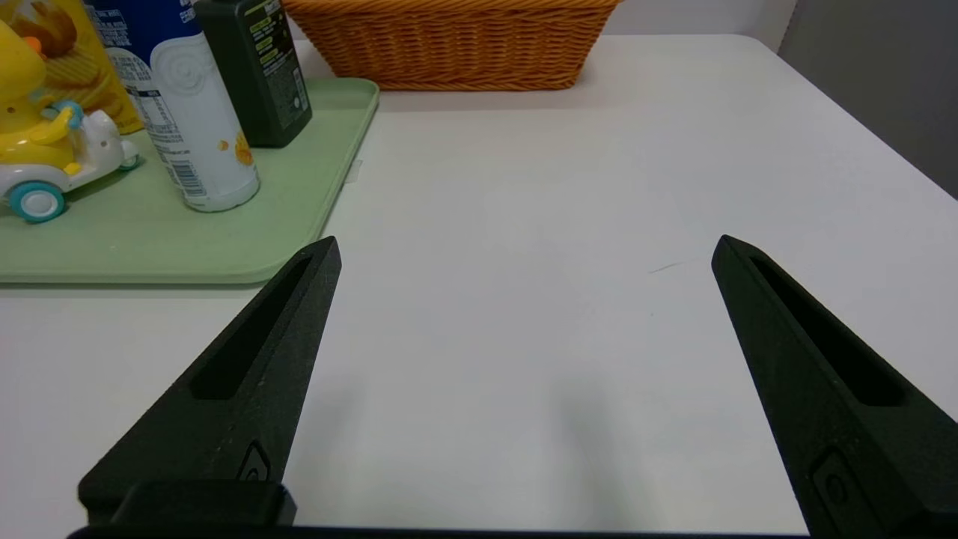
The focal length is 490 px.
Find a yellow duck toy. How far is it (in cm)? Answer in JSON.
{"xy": [34, 137], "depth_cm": 29.4}
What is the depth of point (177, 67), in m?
0.254
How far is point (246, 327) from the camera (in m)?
0.087
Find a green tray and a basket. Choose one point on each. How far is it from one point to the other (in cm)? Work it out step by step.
Green tray: at (128, 236), depth ≈ 29.3 cm
Basket: at (410, 43), depth ≈ 41.1 cm
Offset in the image plane ≈ 23.2 cm
Depth offset = 41.1 - 29.3 = 11.8 cm
Total distance = √(offset in the image plane² + depth offset²) = √(23.2² + 11.8²) = 26.0 cm
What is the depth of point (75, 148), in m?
0.315
